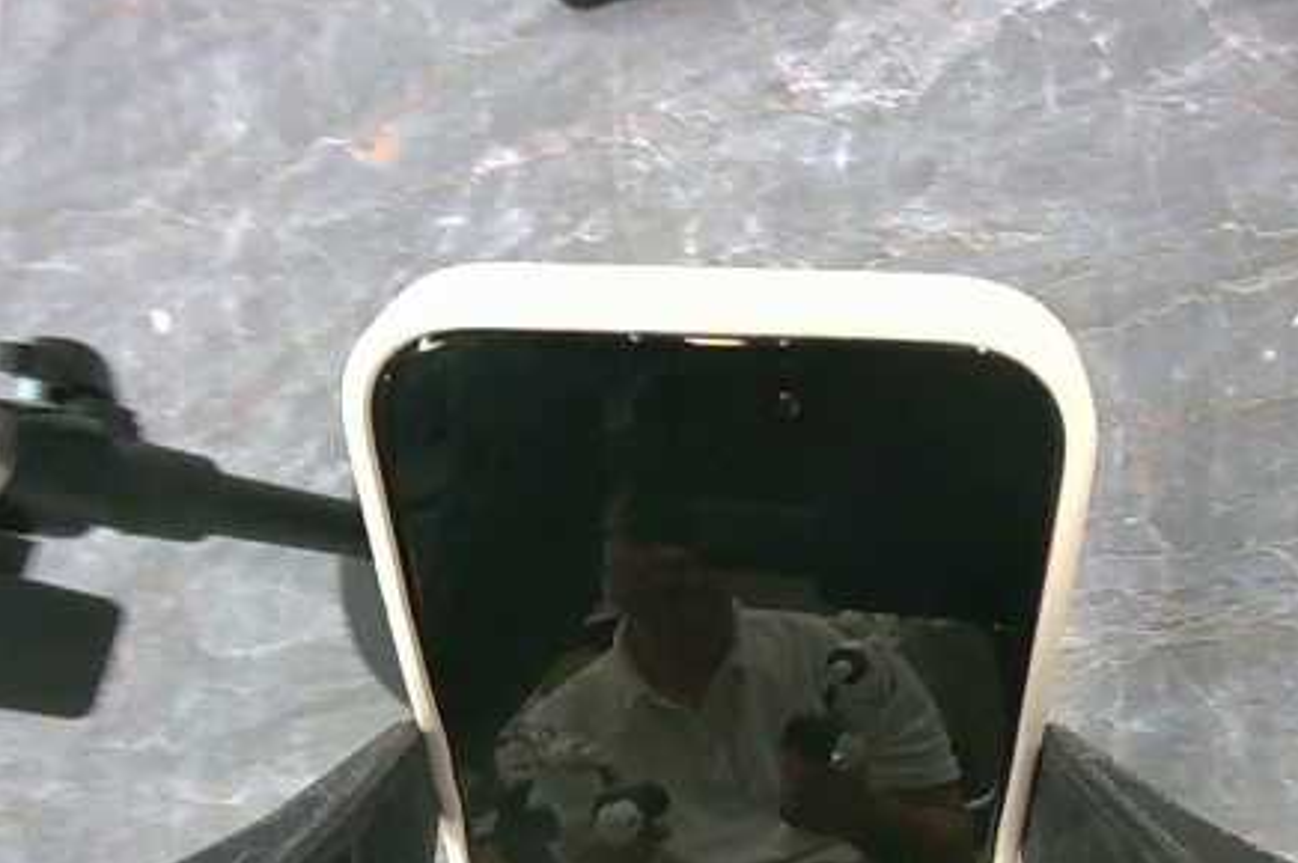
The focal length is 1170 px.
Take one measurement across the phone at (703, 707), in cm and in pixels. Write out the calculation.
Actual size: about 7.3 cm
Edges: (408, 699), (1042, 718)
Size in the image = sqrt((1042 - 408)^2 + (718 - 699)^2) = 634 px
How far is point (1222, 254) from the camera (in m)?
0.302
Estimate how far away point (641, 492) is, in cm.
11.9
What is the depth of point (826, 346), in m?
0.109
